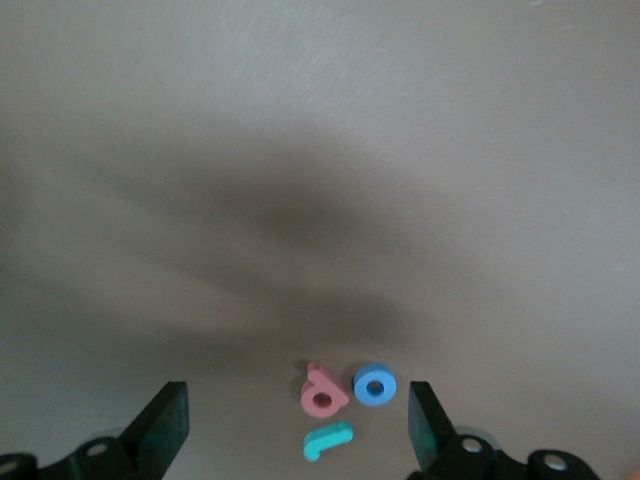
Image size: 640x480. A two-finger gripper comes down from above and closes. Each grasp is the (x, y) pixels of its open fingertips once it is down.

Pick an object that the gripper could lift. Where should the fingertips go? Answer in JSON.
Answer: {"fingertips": [[374, 339], [376, 421]]}

